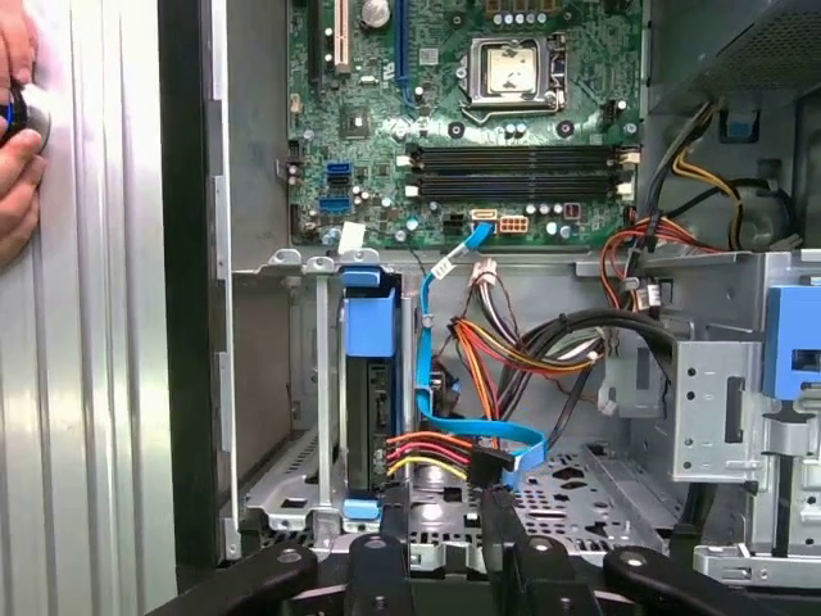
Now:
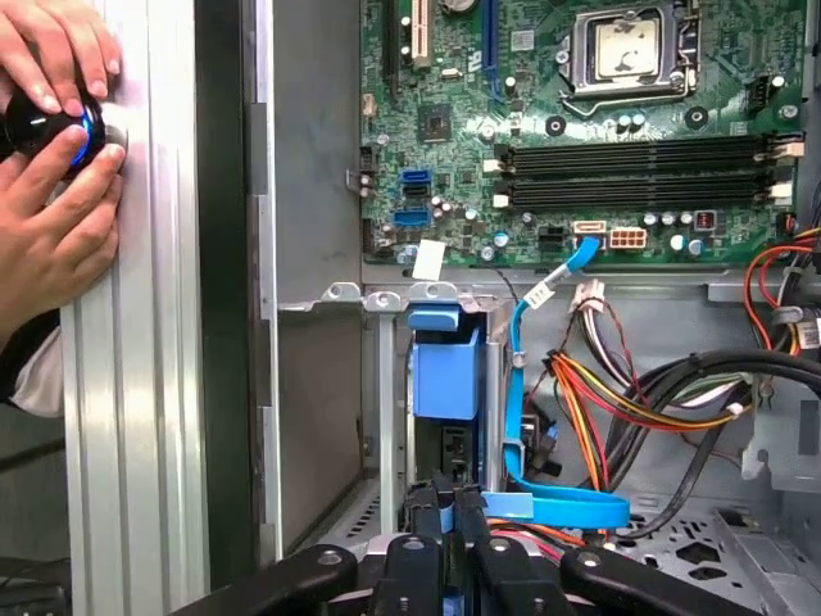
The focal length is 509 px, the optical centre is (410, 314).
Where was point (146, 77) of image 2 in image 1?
[70, 62]
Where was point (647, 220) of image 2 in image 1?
[528, 209]
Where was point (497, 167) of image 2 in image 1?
[408, 162]
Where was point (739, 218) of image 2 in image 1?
[597, 210]
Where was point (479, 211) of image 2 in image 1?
[393, 199]
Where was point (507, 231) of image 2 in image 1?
[417, 217]
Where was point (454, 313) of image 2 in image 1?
[377, 273]
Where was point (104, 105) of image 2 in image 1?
[24, 86]
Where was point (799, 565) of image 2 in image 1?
[639, 475]
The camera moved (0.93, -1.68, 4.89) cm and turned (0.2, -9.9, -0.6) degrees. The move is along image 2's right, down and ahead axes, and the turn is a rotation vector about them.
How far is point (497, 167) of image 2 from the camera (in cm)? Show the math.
Same point in image 1: (408, 162)
Lens distortion: small
With the camera's turn undone = (408, 162) rotated by (-0.2, 9.9, 0.6) degrees = (498, 162)
Parallax in y = 162 − 167 = -5 px, too small to triangulate
Depth by eye ≈ 28.8 cm
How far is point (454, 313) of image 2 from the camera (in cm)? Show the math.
Same point in image 1: (377, 273)
Lens distortion: small
With the camera's turn undone = (377, 273) rotated by (-0.2, 9.9, 0.6) degrees = (466, 275)
Parallax in y = 275 − 313 = -38 px
Pixels from centre = 275 − 314 = -39 px
Depth = (focal length × move down − pixels from centre × move ahead) / parallax = (509 × (-1.68) − (-39) × 4.89) / (-38) = (-855.12 − (-190.71)) / (-38) = -664.41 / (-38) = 17.5 cm
